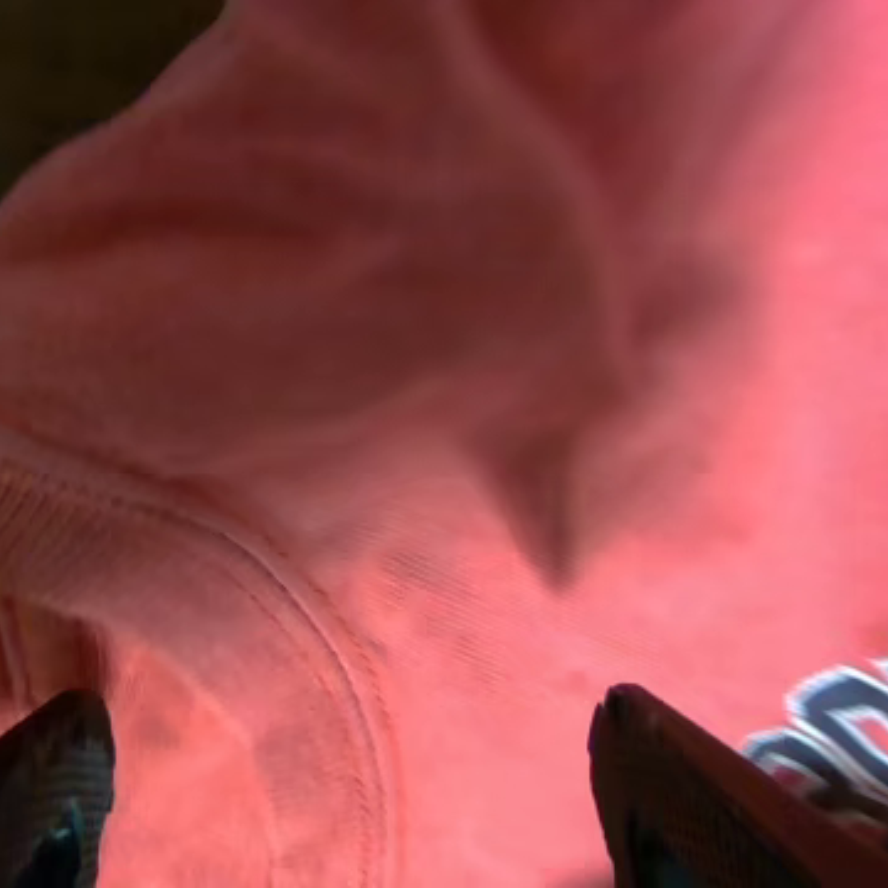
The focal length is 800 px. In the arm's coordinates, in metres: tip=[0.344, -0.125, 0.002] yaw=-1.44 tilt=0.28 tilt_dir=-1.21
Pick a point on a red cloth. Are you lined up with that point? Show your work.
Red cloth: pixel (531, 361)
Spot straight below the gripper: (323, 668)
Offset right in the picture ≈ 0.025 m
Offset up in the picture ≈ 0.040 m
Picture right, in the arm's axes = (cos(yaw), sin(yaw)) = (cos(-1.44), sin(-1.44)) = (0.130, -0.991)
Picture up, in the arm's axes = (-sin(yaw), cos(yaw)) = (0.991, 0.130)
Move = offset right × picture right + offset up × picture up = 0.025 × (0.130, -0.991) + 0.040 × (0.991, 0.130) = (0.043, -0.020) m
New position = tip + move = (0.344, -0.125) + (0.043, -0.020) = (0.387, -0.145) m
Distance to move = √(0.043² + (-0.020)²) = 0.047 m
Lined up (within 0.02 m)? 0.047 ≥ 0.02, so no
